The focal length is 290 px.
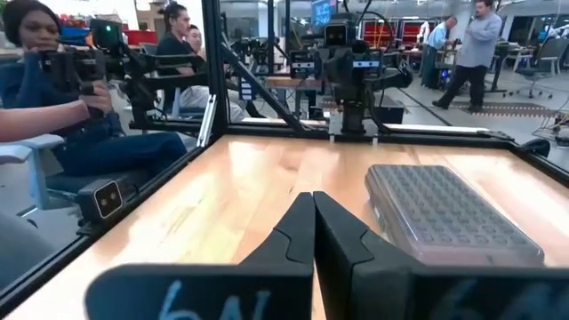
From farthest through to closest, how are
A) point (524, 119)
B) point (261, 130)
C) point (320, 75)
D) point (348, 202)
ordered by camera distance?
1. point (524, 119)
2. point (261, 130)
3. point (320, 75)
4. point (348, 202)

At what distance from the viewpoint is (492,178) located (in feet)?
1.771

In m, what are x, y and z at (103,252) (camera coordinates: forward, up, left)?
(0.350, -0.113, 0.221)

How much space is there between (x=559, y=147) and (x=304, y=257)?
3932 mm

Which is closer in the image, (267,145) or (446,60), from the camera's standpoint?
(267,145)

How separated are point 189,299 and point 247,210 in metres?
0.409

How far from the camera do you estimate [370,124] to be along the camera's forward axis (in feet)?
2.517

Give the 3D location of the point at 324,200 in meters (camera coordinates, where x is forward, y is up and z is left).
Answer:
(0.099, -0.014, -0.014)

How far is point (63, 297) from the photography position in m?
0.289

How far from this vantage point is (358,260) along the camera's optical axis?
0.061m

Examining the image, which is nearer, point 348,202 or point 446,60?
point 348,202

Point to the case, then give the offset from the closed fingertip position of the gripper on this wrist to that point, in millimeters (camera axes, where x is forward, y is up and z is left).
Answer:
(444,213), offset (208, -40, -169)

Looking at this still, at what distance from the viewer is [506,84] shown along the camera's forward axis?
13.114ft

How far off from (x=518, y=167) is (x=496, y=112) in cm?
362.5

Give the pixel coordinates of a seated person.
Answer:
(53, 98)

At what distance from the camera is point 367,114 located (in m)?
0.749

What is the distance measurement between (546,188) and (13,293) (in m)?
0.770

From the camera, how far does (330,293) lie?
78mm

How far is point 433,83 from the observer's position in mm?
3824
